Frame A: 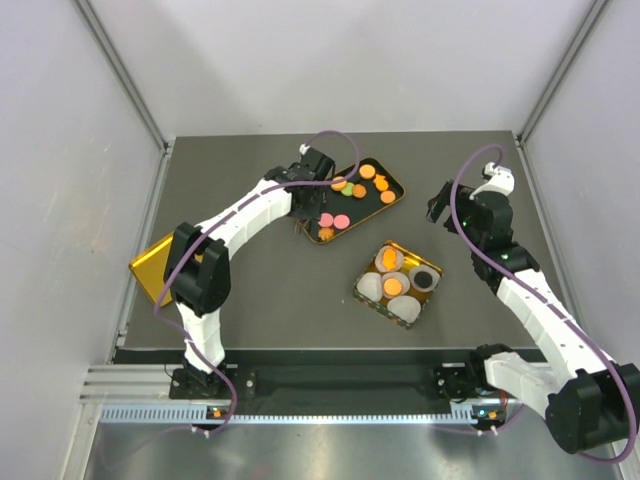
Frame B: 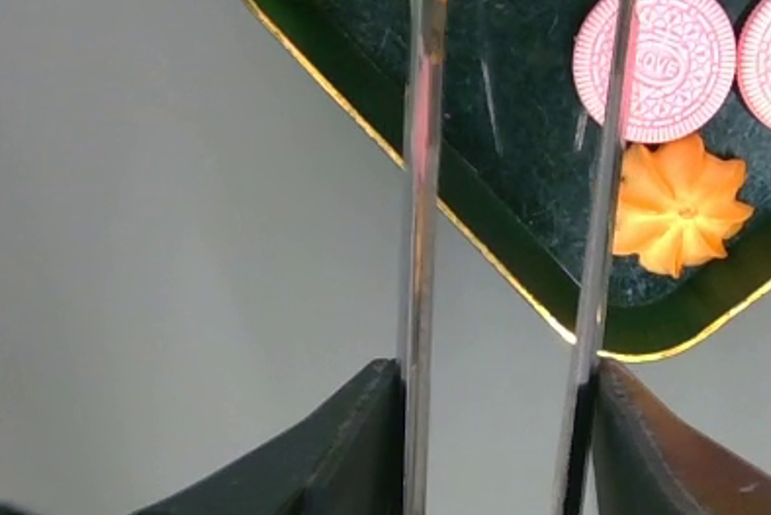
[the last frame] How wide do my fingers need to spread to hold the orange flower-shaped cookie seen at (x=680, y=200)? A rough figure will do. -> Around 4 centimeters.
